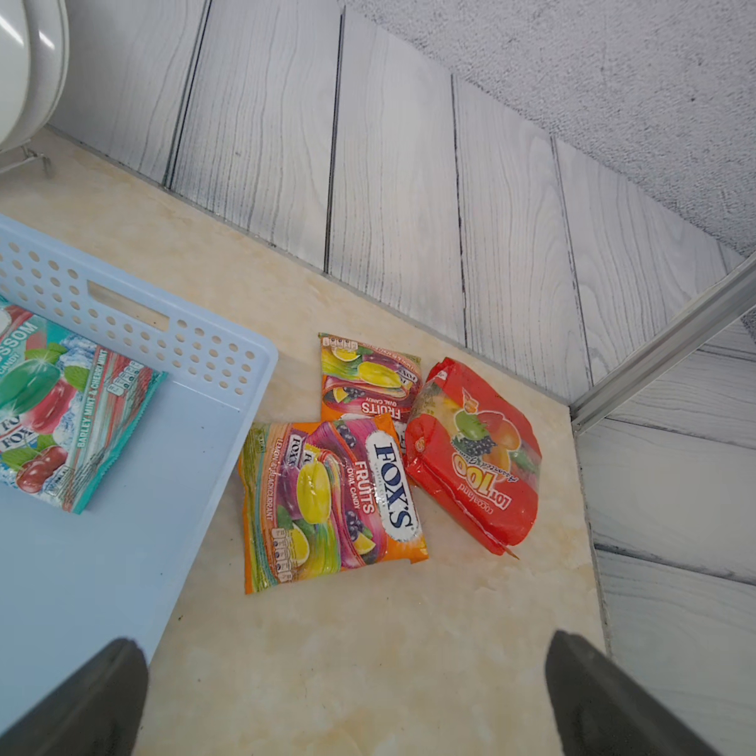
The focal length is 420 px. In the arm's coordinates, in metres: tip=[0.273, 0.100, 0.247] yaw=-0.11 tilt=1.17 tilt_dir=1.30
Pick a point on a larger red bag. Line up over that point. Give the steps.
Larger red bag: at (472, 445)
Spot straight below the gripper: (216, 723)
Gap right in the image ~ 0.193 m
Gap up in the image ~ 0.207 m
Image right, in the arm's axes = (cos(yaw), sin(yaw)) = (cos(-0.11), sin(-0.11)) = (0.994, -0.110)
Image up, in the arm's axes = (-sin(yaw), cos(yaw)) = (0.110, 0.994)
Move = gap right * image right + gap up * image up = 0.193 * (0.994, -0.110) + 0.207 * (0.110, 0.994) = (0.215, 0.185) m
New position = tip + move = (0.273, 0.100) + (0.215, 0.185) = (0.488, 0.285) m
Distance to move = sqrt(0.215**2 + 0.185**2) = 0.284 m
Lined up before the move (within 0.02 m)? 0.284 >= 0.02, so no
